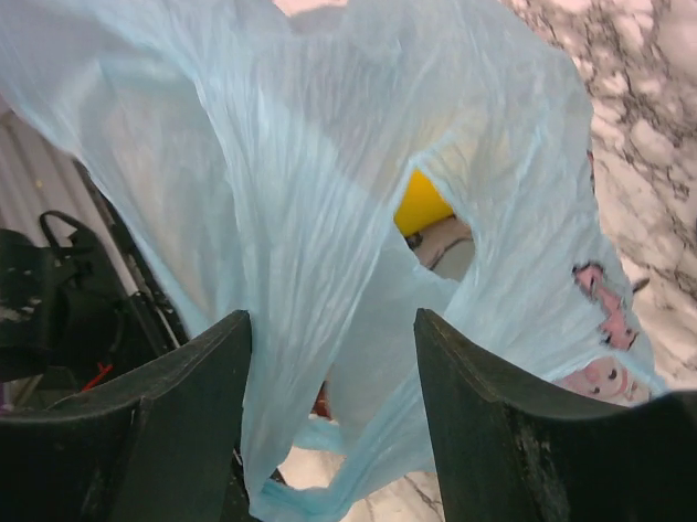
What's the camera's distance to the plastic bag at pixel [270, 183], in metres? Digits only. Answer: 0.149
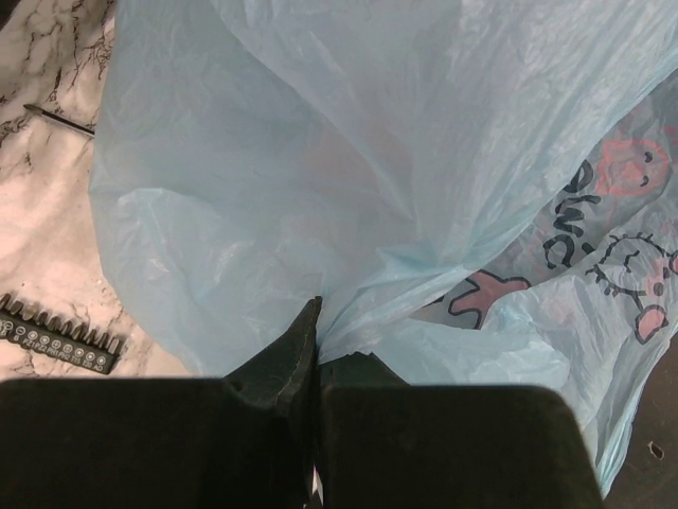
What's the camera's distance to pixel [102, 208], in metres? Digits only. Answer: 0.254
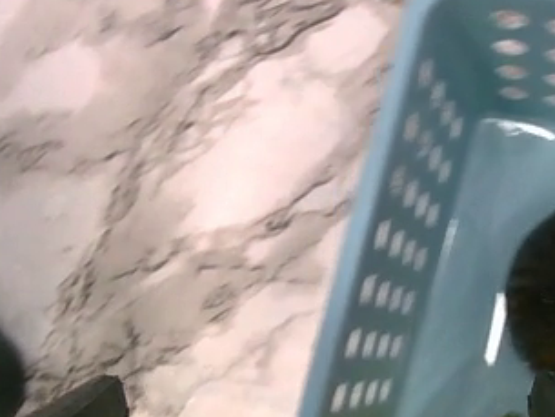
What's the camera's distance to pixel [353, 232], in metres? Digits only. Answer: 0.178
